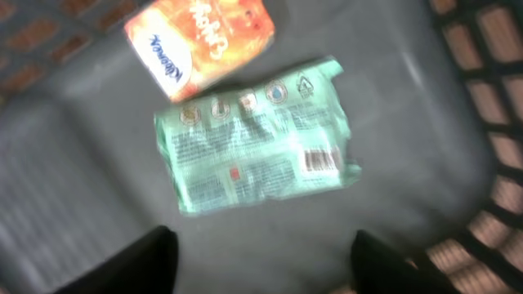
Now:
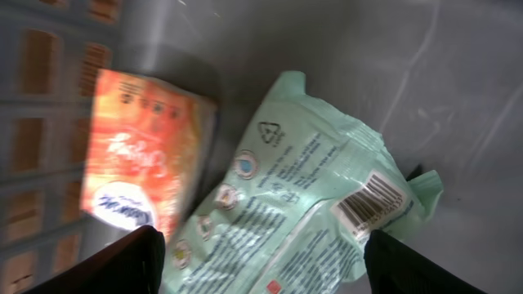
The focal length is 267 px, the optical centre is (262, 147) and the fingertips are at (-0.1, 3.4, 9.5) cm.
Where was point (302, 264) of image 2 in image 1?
[262, 170]
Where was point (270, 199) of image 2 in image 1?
[273, 122]
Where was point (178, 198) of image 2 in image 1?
[211, 78]
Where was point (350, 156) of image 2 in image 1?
[333, 130]
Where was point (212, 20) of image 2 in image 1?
out of view
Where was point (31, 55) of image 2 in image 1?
out of view
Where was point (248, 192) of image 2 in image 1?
[264, 109]
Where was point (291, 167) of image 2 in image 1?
[302, 113]
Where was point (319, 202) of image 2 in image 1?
[297, 143]
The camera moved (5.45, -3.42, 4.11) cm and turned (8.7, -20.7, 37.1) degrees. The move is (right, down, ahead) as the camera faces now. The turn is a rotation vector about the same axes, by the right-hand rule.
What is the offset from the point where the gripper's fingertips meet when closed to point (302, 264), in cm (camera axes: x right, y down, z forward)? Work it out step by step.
Same point in image 1: (262, 170)
Lens distortion: small
With the camera's turn undone = (262, 170) rotated by (-8.7, 20.7, -37.1) degrees = (387, 175)
Shift in y = 175 − 264 = -89 px
Pixels from centre = 175 − 147 = 28 px
Depth = (focal length × move down − pixels from centre × move ahead) ÷ shift = (267 × (-3.42) − 28 × 4.11) ÷ (-89) = (-913.14 − 115.08) ÷ (-89) = -1028.22 ÷ (-89) = 11.6 cm
Right of the camera = (x − centre x) × depth ÷ focal length = (302 − 262) × 11.6 ÷ 267 = 1.7 cm
Down from the camera = (y − centre y) × depth ÷ focal length = (264 − 147) × 11.6 ÷ 267 = 5.1 cm
From the fingertips = (right, down, depth) − fingertips = (1.7, 5.1, 11.6) − (-0.1, 3.4, 9.5) = (1.8, 1.7, 2.1) cm
Would closing now pinch that exact spot? no
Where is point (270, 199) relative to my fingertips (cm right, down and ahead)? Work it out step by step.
Same point in image 1: (273, 122)
Lens distortion: small
With the camera's turn undone = (273, 122) rotated by (-8.7, 20.7, -37.1) degrees = (362, 126)
Shift in x = 362 − 270 = 92 px
Pixels from centre = 362 − 262 = 100 px
Depth = (focal length × move right − pixels from centre × move ahead) ÷ shift = (267 × 5.45 − 100 × 4.11) ÷ 92 = (1455.15 − 411) ÷ 92 = 1044.15 ÷ 92 = 11.3 cm
Right of the camera = (x − centre x) × depth ÷ focal length = (270 − 262) × 11.3 ÷ 267 = 0.3 cm
Down from the camera = (y − centre y) × depth ÷ focal length = (199 − 147) × 11.3 ÷ 267 = 2.2 cm
From the fingertips = (right, down, depth) − fingertips = (0.3, 2.2, 11.3) − (-0.1, 3.4, 9.5) = (0.4, -1.2, 1.8) cm
Would closing now pinch that exact spot? no
